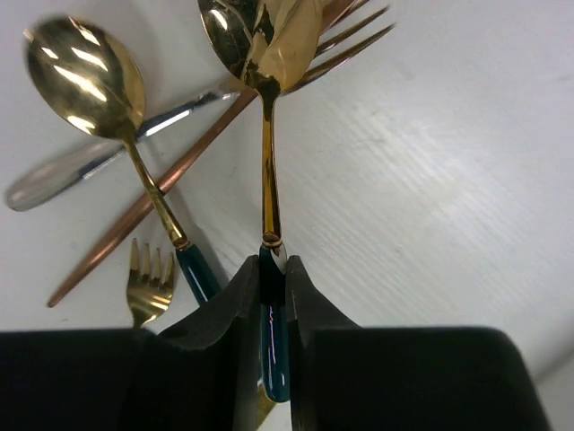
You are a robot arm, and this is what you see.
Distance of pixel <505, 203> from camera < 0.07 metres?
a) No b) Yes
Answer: a
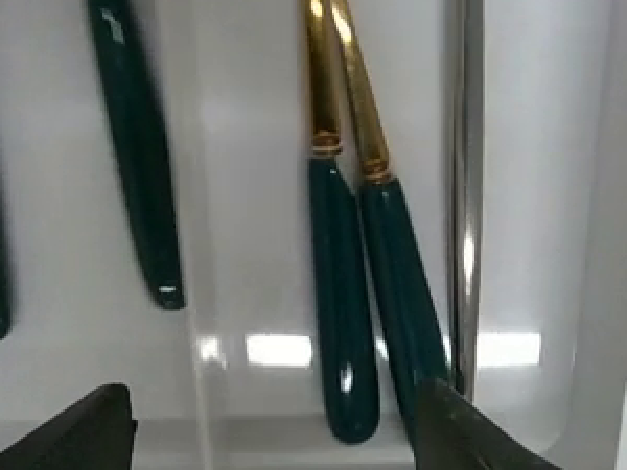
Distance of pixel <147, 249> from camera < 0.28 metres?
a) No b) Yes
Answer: b
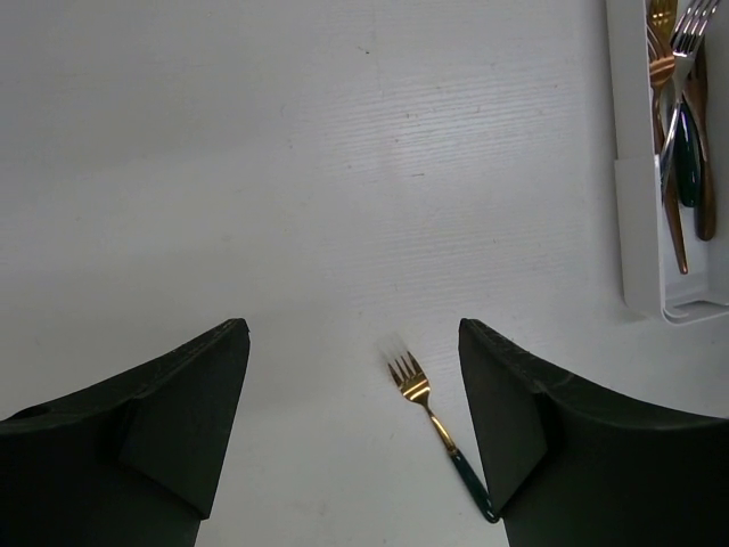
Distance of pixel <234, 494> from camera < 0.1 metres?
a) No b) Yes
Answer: a
